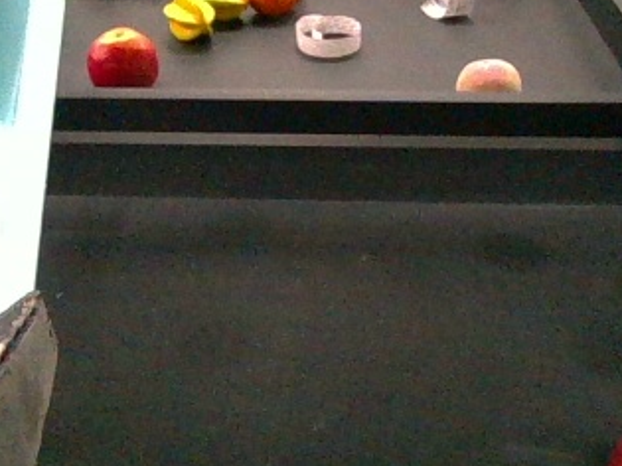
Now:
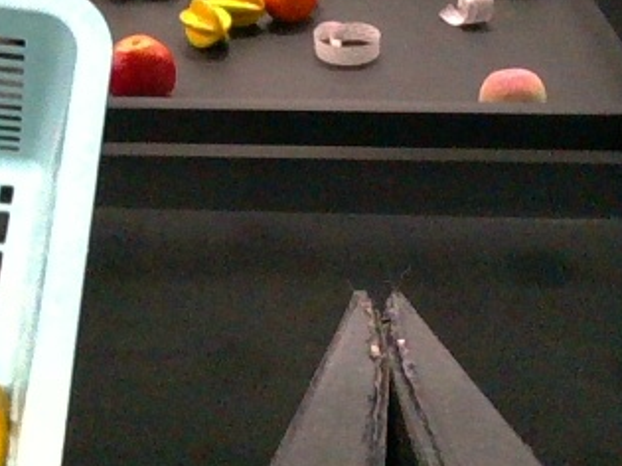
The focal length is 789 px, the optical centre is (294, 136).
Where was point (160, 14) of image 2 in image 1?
[145, 8]
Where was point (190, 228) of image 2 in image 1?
[170, 214]
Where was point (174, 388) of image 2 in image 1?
[152, 367]
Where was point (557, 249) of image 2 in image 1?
[528, 234]
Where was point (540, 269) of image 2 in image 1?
[510, 252]
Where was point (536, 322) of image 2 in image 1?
[505, 303]
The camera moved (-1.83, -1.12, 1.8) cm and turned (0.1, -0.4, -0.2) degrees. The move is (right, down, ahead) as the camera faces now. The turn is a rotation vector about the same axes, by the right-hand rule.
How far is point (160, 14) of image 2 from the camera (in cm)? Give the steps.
In image 1: (145, 8)
Lens distortion: small
Corrected for the turn = (145, 8) rotated by (-0.1, 0.4, 0.2) degrees = (151, 9)
Shift in x = 151 - 160 = -9 px, too small to triangulate
Depth: about 134.3 cm
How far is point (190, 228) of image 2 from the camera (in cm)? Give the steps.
In image 1: (170, 214)
Lens distortion: small
Corrected for the turn = (170, 214) rotated by (-0.1, 0.4, 0.2) degrees = (175, 215)
Shift in x = 175 - 190 = -15 px
Pixels from centre = 175 - 294 = -119 px
Depth = (focal length * move right - pixels from centre * move ahead) / shift = (789 * (-1.83) - (-119) * 1.8) / (-15) = (-1443.87 - (-214.2)) / (-15) = -1229.67 / (-15) = 82.0 cm
